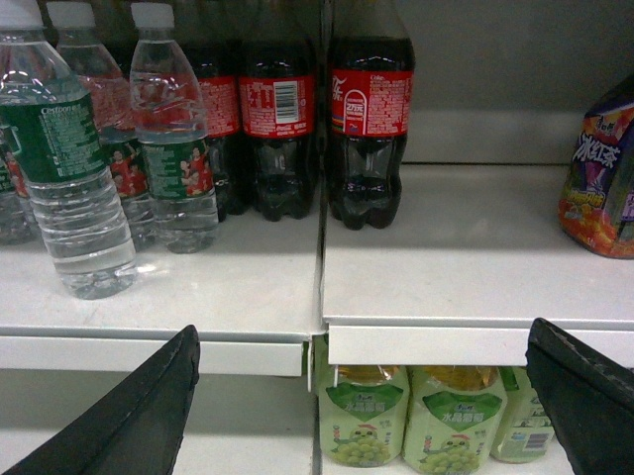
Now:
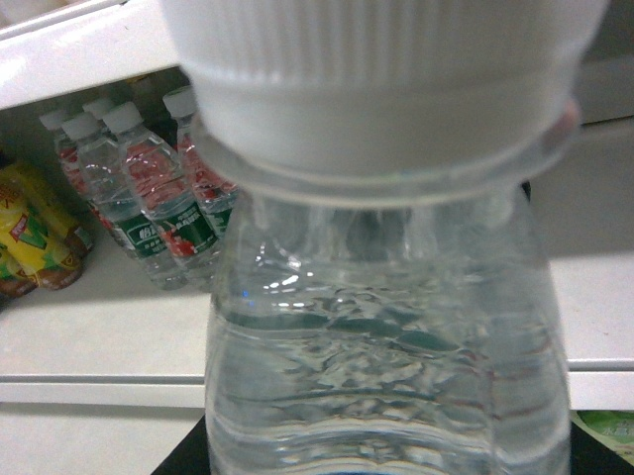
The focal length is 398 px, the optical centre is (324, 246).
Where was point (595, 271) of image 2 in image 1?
[447, 259]
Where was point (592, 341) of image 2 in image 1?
[439, 308]
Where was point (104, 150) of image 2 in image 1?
out of view
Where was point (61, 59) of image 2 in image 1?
out of view
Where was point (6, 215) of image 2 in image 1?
out of view
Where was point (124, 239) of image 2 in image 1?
out of view
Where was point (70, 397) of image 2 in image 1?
out of view
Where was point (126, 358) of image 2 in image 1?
out of view
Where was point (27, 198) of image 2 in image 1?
out of view
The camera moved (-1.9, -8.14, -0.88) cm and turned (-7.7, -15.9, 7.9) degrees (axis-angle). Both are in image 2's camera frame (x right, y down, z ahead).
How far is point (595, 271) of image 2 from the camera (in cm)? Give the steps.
In image 1: (447, 259)
Lens distortion: small
Without the rotation = (447, 259) rotated by (7.7, 15.9, -7.9) degrees = (581, 175)
Disparity in y = 175 - 271 = -96 px
Pixels from centre = 175 - 246 = -71 px
Depth = (focal length × move down - pixels from centre × move ahead) / disparity = (398 × (-8.14) - (-71) × (-0.88)) / (-96) = (-3239.72 - 62.48) / (-96) = -3302.2 / (-96) = 34.4 cm
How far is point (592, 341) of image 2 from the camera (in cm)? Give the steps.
In image 1: (439, 308)
Lens distortion: small
Without the rotation = (439, 308) rotated by (7.7, 15.9, -7.9) degrees = (576, 232)
Disparity in y = 232 - 341 = -109 px
Pixels from centre = 232 - 246 = -14 px
Depth = (focal length × move down - pixels from centre × move ahead) / disparity = (398 × (-8.14) - (-14) × (-0.88)) / (-109) = (-3239.72 - 12.32) / (-109) = -3252.04 / (-109) = 29.8 cm
